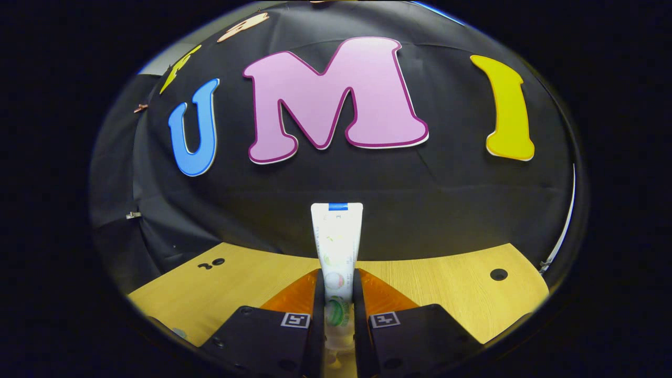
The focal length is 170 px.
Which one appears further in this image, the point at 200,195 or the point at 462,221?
the point at 200,195

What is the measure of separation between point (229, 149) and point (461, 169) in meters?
0.513

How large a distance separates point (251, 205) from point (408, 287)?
0.452 metres

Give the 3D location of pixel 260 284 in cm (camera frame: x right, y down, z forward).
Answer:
(-20.4, 27.7, 35.7)

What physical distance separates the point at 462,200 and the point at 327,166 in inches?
11.72

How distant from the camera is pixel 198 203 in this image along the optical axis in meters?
0.470

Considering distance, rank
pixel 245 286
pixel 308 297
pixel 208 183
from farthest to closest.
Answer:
pixel 208 183 > pixel 245 286 > pixel 308 297

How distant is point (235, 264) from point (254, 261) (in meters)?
0.073

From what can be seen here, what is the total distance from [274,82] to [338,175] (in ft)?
0.863

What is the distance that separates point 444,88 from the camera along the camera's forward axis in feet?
0.686

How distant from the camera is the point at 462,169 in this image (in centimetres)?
26.2

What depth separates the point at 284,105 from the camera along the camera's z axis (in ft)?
0.893

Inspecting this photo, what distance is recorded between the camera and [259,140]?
1.003ft

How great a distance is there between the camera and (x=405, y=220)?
1.114ft

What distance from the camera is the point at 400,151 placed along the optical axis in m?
0.277

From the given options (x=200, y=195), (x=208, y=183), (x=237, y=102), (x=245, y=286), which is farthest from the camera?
(x=200, y=195)

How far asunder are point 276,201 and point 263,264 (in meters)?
0.264

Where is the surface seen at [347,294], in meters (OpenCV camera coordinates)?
(0.009, 0.093, 0.114)

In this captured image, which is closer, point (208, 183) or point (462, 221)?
point (462, 221)

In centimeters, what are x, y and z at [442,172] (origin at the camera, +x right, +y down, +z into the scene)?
(20.3, -4.6, 27.5)

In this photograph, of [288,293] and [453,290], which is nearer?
[288,293]

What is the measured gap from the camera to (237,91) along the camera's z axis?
0.272 meters

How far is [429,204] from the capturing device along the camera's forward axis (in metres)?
0.310
